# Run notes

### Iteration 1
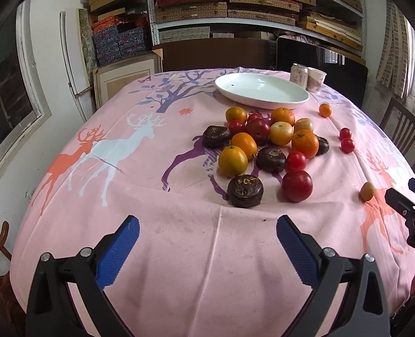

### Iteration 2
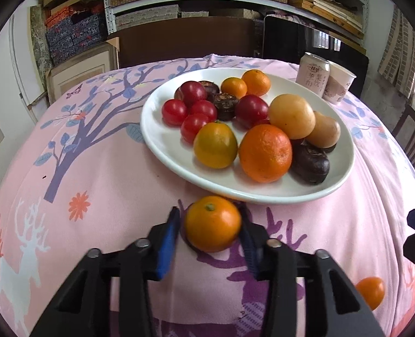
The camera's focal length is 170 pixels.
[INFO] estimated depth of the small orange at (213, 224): 9.1 centimetres.
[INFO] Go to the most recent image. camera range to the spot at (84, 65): 69.5 centimetres.
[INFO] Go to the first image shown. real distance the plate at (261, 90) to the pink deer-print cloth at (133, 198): 43.7 centimetres.
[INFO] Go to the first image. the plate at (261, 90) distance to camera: 43.5 centimetres.
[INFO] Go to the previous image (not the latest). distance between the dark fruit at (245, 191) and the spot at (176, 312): 13.9 centimetres.
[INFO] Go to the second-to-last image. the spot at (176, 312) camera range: 10.2 centimetres.
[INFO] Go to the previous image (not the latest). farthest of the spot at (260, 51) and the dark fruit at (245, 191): The spot at (260, 51).
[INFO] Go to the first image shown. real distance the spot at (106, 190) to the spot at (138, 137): 12.4 centimetres.
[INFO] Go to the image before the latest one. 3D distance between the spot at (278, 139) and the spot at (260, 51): 116.2 centimetres.
